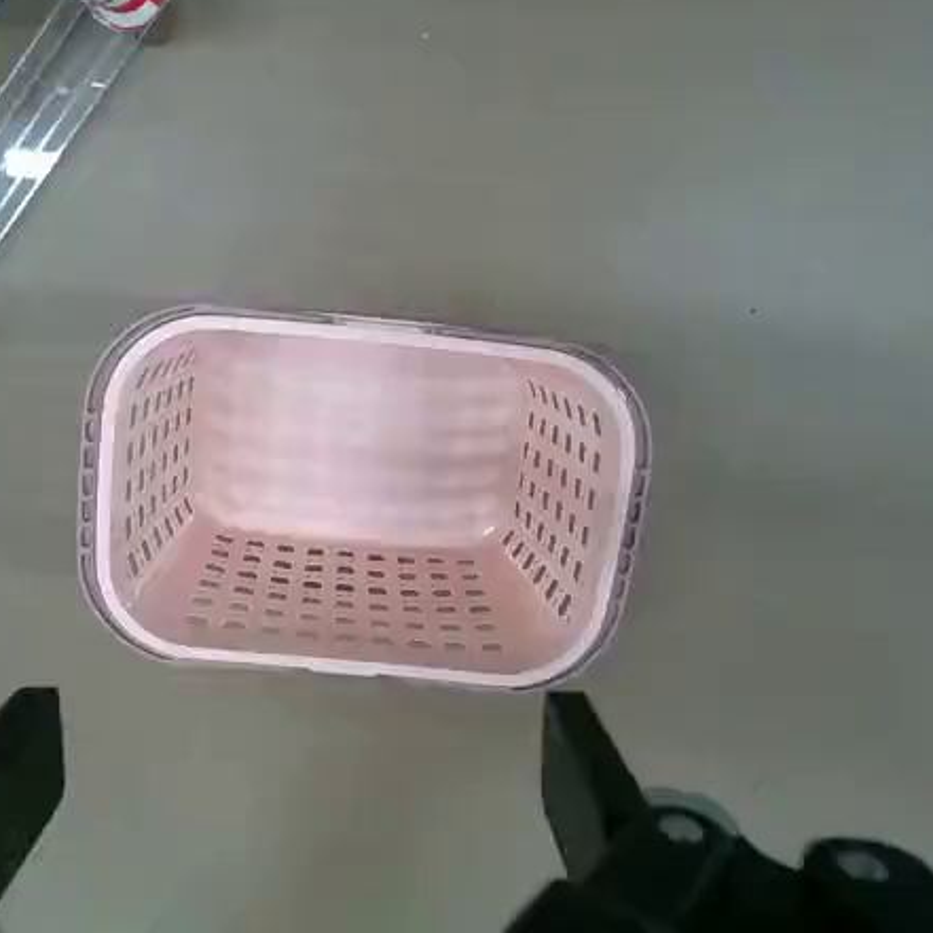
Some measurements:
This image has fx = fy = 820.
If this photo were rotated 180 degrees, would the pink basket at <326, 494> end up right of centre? Yes.
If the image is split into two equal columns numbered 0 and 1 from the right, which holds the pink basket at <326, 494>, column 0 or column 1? Column 1.
